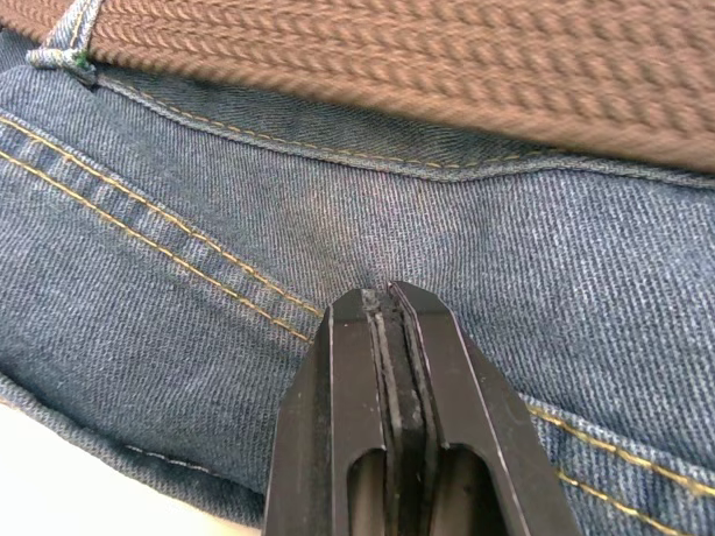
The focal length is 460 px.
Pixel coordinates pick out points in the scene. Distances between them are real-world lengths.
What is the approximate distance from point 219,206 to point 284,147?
0.021m

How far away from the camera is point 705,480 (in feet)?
0.222

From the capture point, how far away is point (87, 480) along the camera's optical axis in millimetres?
100

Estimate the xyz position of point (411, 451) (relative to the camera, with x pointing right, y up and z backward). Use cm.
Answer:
(0.7, -2.4, -6.0)

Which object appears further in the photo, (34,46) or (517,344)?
(34,46)

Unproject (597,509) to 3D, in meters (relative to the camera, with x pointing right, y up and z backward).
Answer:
(0.038, -0.039, -0.072)

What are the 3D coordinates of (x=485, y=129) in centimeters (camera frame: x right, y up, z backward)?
(2.5, 2.7, -8.8)

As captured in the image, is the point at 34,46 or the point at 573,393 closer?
the point at 573,393

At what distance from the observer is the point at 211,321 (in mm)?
98

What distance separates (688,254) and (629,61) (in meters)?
0.035

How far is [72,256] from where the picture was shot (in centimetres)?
9.9

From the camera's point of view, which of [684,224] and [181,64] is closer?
[684,224]

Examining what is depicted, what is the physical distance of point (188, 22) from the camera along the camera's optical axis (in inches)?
4.40

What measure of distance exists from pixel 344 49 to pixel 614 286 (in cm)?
7.2

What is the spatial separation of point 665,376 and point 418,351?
4.3 centimetres

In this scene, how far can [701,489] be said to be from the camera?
6.8cm

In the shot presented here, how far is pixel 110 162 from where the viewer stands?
0.355 ft

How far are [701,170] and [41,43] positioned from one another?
158 mm

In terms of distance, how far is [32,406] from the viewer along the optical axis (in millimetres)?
94

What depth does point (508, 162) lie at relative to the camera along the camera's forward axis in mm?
90
